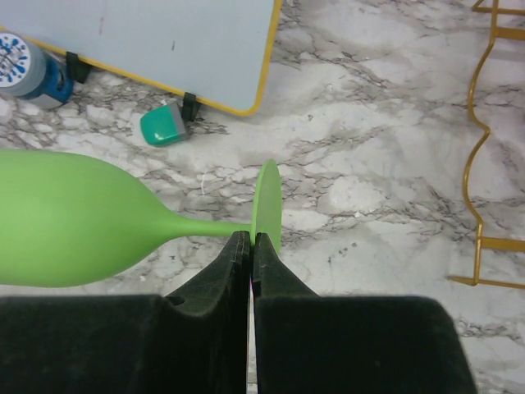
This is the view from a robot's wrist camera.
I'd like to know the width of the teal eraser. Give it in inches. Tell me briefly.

About 2.0 in, judging by the image.

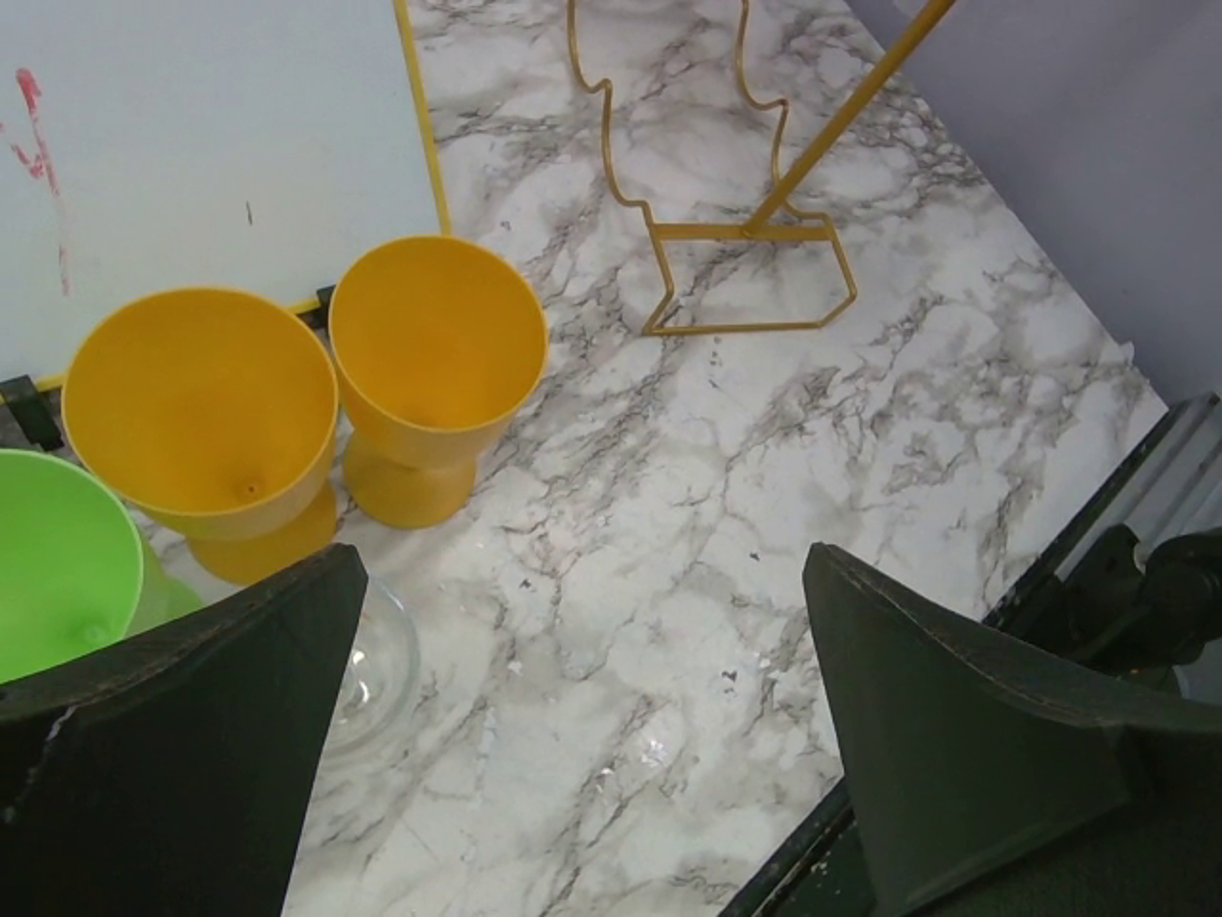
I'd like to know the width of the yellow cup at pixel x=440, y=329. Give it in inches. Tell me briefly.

About 3.0 in, judging by the image.

